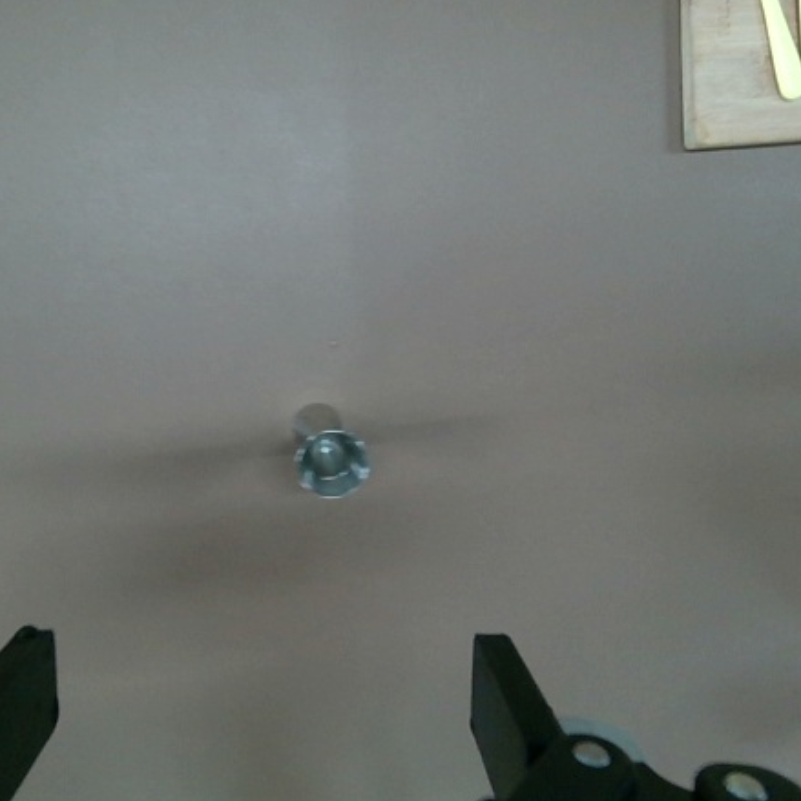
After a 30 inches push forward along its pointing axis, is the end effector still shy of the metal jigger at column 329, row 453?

No

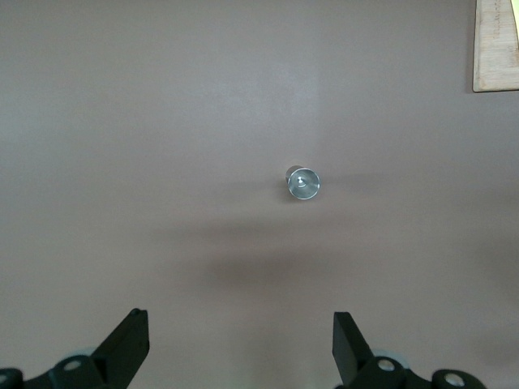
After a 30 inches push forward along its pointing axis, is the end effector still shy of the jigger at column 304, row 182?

No

